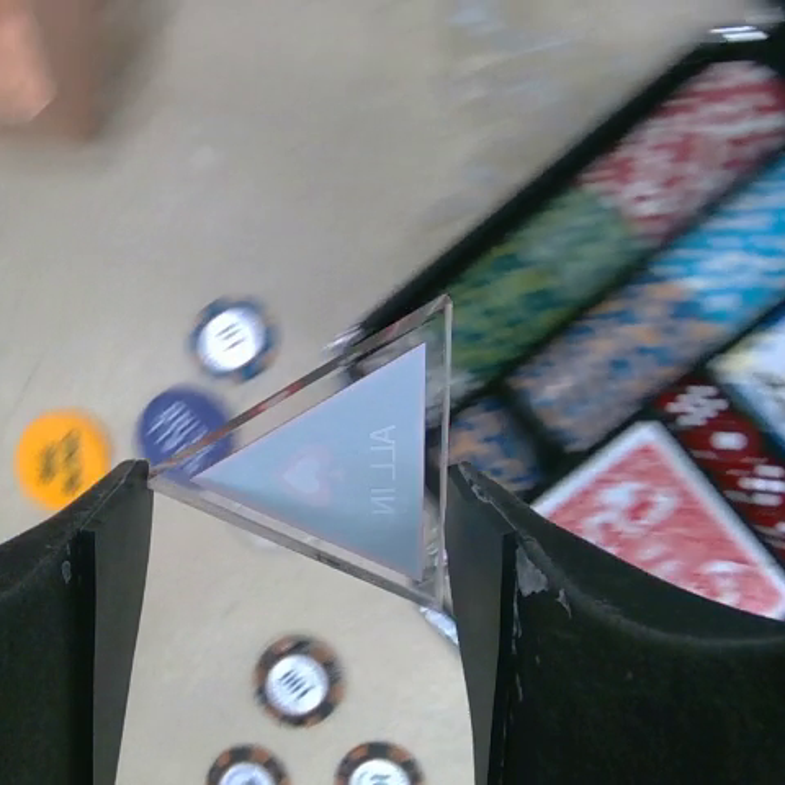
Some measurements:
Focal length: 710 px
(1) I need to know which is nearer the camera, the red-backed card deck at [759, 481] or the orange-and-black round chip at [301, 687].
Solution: the red-backed card deck
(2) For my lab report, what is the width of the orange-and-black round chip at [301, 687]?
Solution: around 4.0 cm
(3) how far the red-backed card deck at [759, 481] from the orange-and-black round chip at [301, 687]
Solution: around 20.9 cm
